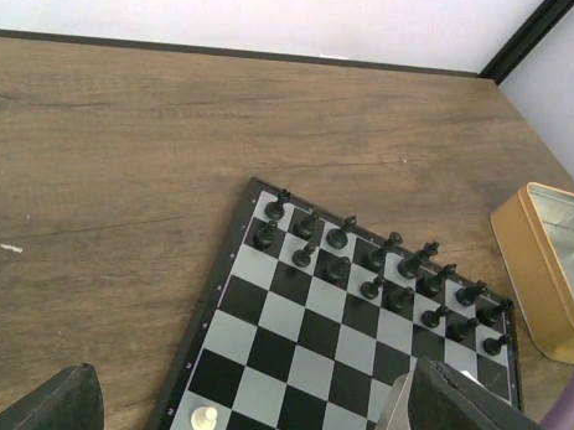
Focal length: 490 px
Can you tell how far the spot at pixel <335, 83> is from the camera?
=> Roughly 62 centimetres
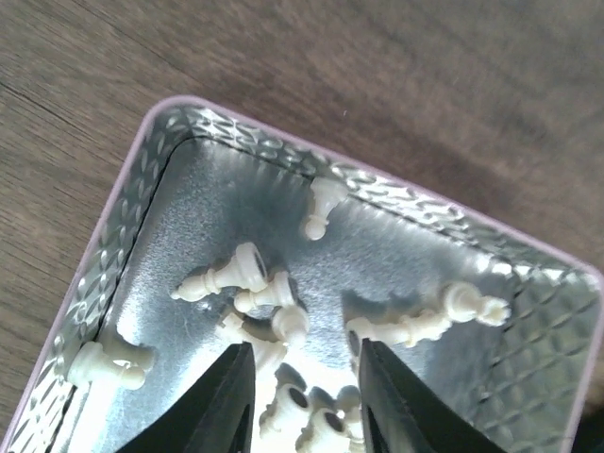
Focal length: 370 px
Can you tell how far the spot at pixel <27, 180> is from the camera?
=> Roughly 15 centimetres
